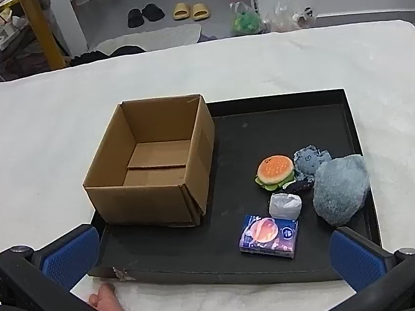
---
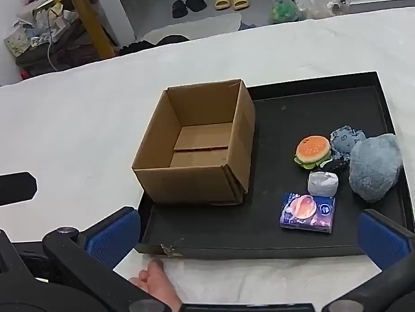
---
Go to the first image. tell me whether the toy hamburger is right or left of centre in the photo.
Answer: right
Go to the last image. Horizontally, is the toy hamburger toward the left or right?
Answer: right
